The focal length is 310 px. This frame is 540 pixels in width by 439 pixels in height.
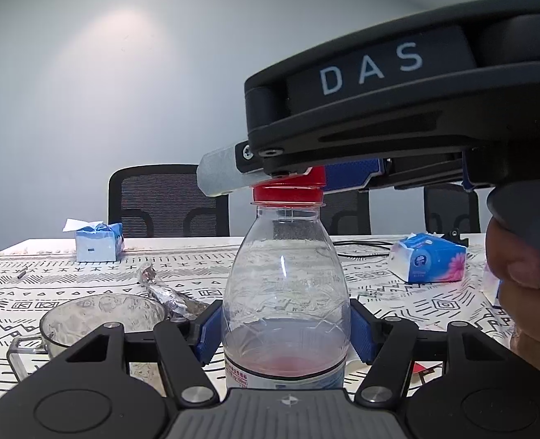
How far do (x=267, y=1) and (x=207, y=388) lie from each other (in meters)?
2.290

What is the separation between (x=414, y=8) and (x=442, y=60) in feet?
10.139

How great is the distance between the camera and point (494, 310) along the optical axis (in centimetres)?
34.9

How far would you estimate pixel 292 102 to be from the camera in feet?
0.202

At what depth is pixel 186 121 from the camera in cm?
167.7

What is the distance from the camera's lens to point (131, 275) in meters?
0.531

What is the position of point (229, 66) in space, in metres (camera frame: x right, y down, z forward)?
(-0.259, -0.943, 1.714)

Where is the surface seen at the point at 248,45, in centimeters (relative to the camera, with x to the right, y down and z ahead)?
(-15.2, -111.2, 173.2)

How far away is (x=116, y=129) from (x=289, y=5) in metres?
1.427

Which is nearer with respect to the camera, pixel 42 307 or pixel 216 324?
pixel 216 324

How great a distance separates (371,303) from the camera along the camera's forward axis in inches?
16.75

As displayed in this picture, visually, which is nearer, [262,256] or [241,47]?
[262,256]

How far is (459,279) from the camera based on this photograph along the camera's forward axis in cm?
51.6

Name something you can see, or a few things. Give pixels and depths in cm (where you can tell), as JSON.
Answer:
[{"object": "blue tissue box", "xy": [99, 242], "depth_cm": 60.5}, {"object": "clear glass mug", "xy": [80, 316]}, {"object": "clear plastic bottle", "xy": [286, 285]}, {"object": "tissue pack", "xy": [429, 258], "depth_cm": 51.5}, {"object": "crumpled foil wrapper", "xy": [166, 291], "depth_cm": 40.4}]

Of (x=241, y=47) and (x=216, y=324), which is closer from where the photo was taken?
(x=216, y=324)

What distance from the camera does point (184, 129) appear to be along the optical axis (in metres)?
1.678

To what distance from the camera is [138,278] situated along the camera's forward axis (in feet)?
1.665

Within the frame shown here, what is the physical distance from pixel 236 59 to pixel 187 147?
2.092 feet
